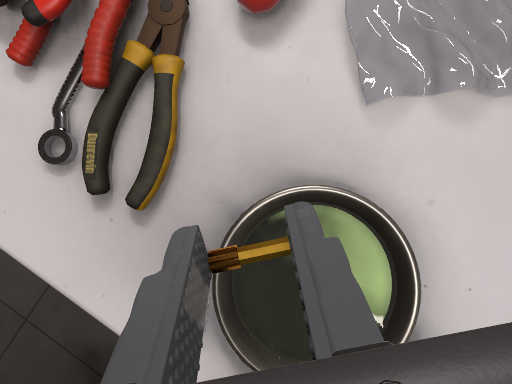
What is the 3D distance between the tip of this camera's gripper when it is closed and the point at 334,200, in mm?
80

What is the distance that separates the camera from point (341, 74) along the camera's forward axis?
23.3cm

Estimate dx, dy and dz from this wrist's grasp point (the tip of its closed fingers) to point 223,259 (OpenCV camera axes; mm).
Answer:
(-9, 8, -4)

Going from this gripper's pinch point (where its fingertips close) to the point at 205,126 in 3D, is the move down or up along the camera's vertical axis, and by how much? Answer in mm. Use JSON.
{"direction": "up", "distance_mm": 56}

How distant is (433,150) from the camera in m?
0.227

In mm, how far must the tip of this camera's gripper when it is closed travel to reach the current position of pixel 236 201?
84

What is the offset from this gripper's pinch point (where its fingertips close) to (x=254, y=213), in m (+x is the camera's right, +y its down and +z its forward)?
(0.003, -0.006, 0.061)

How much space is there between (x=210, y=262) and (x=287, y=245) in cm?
2.9

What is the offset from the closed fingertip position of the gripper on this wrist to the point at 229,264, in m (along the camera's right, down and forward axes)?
(-0.006, 0.010, -0.004)

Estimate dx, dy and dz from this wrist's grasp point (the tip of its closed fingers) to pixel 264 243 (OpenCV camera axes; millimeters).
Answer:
(7, 2, -2)

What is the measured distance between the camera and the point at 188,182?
0.237 m

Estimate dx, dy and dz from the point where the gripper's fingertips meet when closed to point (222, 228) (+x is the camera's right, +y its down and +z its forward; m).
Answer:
(-0.016, 0.004, 0.083)

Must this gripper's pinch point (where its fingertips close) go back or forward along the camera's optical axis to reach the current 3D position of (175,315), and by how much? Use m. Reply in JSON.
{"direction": "back", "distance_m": 0.050}

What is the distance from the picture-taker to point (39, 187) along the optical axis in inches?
9.60

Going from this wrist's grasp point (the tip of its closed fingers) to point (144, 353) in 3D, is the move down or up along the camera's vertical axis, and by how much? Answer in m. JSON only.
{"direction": "down", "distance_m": 0.019}

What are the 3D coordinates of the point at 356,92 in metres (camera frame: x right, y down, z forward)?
(0.058, -0.057, 0.232)

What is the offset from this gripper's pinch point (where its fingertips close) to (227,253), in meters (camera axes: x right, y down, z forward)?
(-0.007, 0.006, -0.002)

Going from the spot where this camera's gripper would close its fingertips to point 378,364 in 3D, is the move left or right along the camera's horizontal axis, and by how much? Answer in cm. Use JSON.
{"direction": "right", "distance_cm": 2.1}
